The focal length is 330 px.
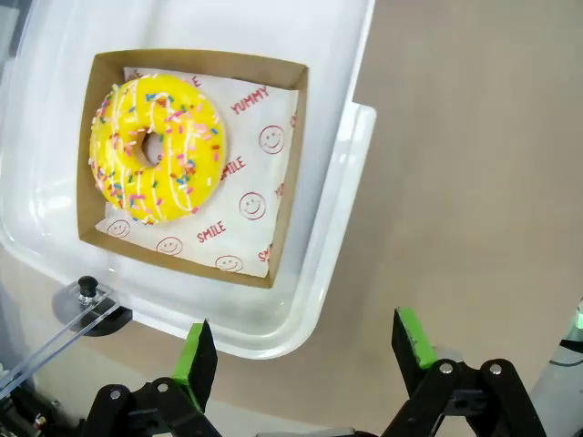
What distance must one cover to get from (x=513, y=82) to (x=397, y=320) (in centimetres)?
19.2

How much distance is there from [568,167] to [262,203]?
0.243m

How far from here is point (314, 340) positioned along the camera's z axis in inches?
9.52

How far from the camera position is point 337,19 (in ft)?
0.596

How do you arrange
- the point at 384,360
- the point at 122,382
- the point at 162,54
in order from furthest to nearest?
the point at 122,382, the point at 384,360, the point at 162,54

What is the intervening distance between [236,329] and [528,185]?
23.9cm

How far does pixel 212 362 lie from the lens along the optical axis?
0.132 metres

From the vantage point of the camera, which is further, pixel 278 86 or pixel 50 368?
pixel 50 368

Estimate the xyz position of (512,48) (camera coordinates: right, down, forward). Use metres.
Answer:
(0.162, -0.128, 0.179)

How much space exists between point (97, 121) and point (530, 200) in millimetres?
307

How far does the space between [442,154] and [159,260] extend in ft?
0.655

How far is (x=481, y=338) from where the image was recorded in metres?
0.232

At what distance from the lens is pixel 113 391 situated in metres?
0.087

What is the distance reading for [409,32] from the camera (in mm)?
185

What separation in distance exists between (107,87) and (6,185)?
0.526 ft

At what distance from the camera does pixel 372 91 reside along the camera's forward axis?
0.198 metres

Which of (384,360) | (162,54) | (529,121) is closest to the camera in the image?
(162,54)

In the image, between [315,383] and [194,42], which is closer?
[194,42]

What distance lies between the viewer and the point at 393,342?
0.438 ft

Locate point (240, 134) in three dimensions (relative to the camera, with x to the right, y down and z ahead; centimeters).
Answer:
(-3.2, -5.6, 20.3)

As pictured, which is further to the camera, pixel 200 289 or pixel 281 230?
pixel 200 289

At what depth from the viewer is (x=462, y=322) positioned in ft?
0.755

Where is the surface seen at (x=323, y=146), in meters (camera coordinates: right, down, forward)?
(0.020, -0.047, 0.196)
